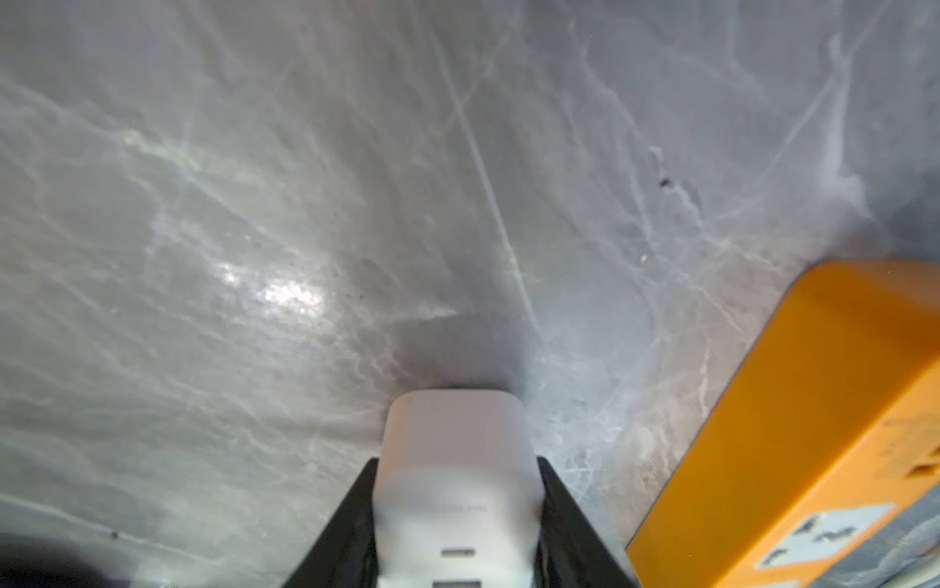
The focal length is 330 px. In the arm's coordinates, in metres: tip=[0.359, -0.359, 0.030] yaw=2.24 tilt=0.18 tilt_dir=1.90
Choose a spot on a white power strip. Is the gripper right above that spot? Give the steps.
White power strip: at (456, 457)
Spot straight below the gripper: (460, 475)
Error right in the picture ~ -0.003 m
Error up in the picture ~ 0.022 m
Picture right, in the arm's axes = (cos(yaw), sin(yaw)) = (cos(2.24), sin(2.24)) = (-0.620, 0.784)
Picture up, in the arm's axes = (-sin(yaw), cos(yaw)) = (-0.784, -0.620)
Move = error right * picture right + error up * picture up = -0.003 * (-0.620, 0.784) + 0.022 * (-0.784, -0.620) = (-0.015, -0.016) m
Goal = tip + move = (0.359, -0.359) + (-0.015, -0.016) = (0.344, -0.375) m
Length of the move = sqrt((-0.015)**2 + (-0.016)**2) = 0.022 m
Lined up (within 0.02 m)? 0.022 >= 0.02, so no
